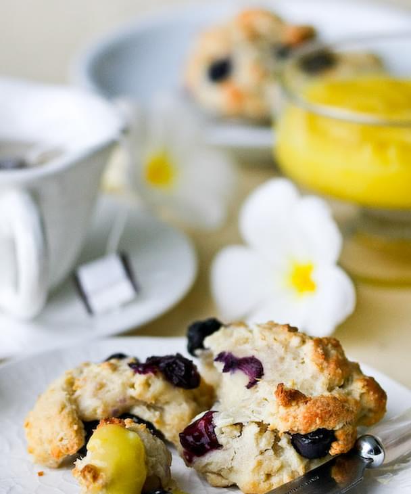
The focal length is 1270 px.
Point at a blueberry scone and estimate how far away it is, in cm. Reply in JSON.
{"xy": [115, 397], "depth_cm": 39.7}
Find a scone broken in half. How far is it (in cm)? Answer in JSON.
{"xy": [275, 405], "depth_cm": 38.1}
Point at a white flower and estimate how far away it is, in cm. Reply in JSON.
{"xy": [284, 264], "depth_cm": 51.6}
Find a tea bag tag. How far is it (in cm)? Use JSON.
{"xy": [106, 283], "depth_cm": 49.7}
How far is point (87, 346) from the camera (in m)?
0.444
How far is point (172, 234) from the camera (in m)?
0.554
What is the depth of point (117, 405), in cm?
39.7
